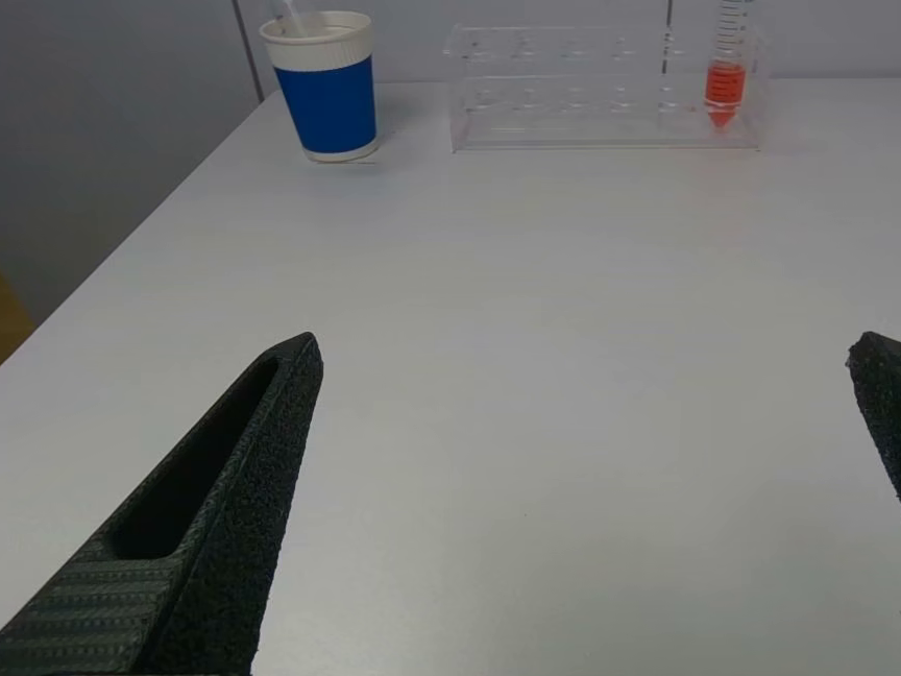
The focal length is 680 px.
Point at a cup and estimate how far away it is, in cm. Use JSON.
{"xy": [320, 40], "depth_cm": 46.2}
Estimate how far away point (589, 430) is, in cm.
29.3
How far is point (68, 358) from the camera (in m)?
0.34
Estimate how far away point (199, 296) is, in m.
0.38
